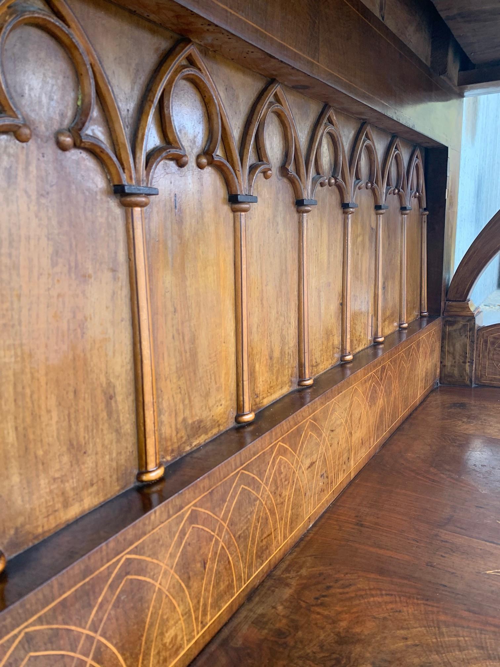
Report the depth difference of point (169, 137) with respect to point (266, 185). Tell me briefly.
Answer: About -0.141 m.
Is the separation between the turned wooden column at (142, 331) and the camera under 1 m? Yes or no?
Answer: yes
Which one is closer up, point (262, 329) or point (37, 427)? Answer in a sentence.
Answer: That would be point (37, 427).
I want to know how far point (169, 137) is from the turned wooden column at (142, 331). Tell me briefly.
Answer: Best guess: 0.144 m.
